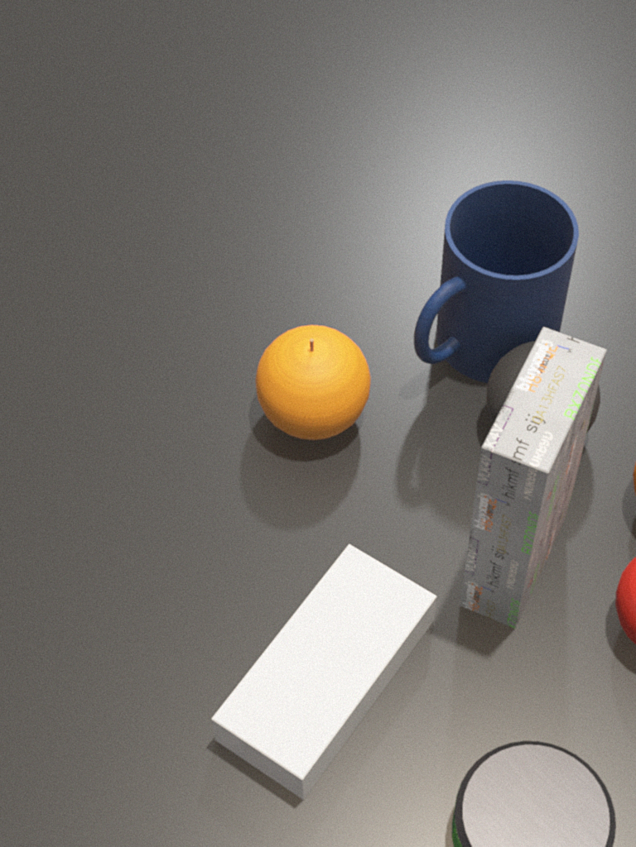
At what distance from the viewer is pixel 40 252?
1036 mm

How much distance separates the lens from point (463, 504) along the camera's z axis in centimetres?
90.9

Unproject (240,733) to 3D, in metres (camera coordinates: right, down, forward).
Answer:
(-0.042, 0.170, 0.791)

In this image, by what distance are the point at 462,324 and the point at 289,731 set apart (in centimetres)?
29.2

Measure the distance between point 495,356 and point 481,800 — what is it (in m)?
0.301

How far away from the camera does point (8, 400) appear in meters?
0.961

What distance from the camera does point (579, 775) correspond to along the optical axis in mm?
770

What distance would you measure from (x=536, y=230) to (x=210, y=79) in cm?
33.0

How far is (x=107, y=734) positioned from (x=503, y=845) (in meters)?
0.234

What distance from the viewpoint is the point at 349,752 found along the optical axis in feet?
2.680

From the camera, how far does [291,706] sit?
799mm

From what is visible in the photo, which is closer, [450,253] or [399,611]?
[399,611]

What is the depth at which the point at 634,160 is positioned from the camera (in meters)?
1.079

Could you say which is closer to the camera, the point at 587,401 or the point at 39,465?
the point at 587,401

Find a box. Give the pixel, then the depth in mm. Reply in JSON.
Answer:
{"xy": [529, 474], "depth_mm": 726}

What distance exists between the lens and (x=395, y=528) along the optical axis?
0.900 meters

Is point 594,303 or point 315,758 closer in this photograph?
point 315,758

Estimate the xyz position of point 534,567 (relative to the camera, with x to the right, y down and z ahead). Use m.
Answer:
(0.125, 0.083, 0.830)
